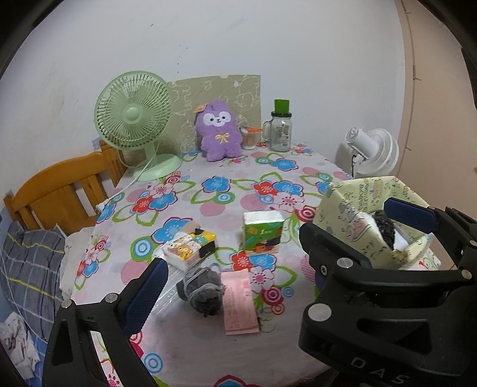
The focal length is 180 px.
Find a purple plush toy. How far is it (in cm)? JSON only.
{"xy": [216, 124], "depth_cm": 54.9}
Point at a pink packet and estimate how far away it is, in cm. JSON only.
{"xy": [239, 309], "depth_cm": 20.3}
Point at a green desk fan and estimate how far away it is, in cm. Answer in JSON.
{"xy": [133, 108], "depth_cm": 34.1}
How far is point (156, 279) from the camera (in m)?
0.095
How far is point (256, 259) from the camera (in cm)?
27.6
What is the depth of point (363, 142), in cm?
65.9
